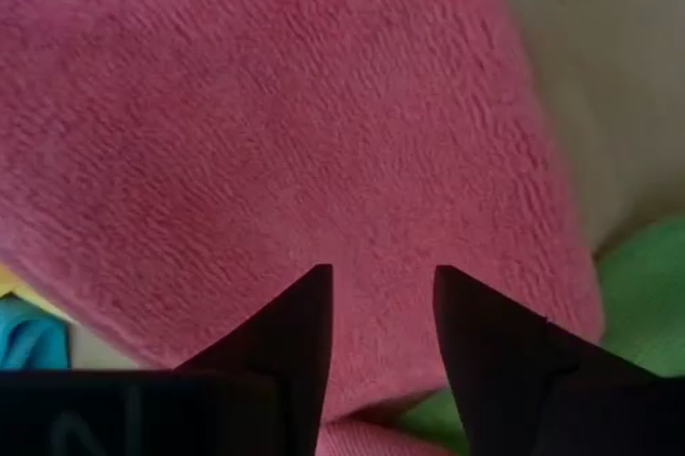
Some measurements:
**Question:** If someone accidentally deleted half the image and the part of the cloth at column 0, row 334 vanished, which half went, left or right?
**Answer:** left

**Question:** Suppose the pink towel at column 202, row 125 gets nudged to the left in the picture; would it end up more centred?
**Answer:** no

